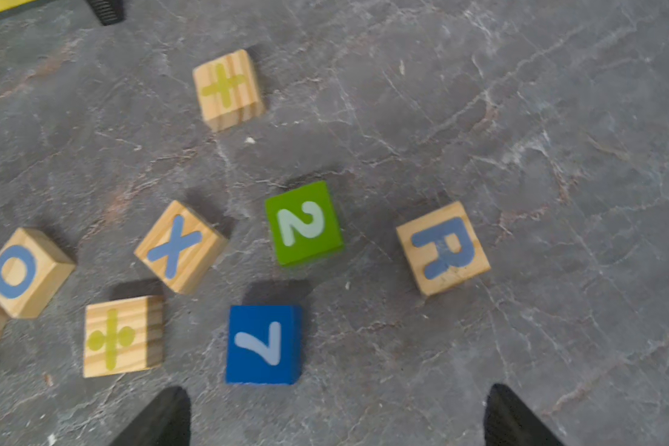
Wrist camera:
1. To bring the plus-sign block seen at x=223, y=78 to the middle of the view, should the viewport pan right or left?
left
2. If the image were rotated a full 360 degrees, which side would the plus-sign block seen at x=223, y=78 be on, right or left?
left
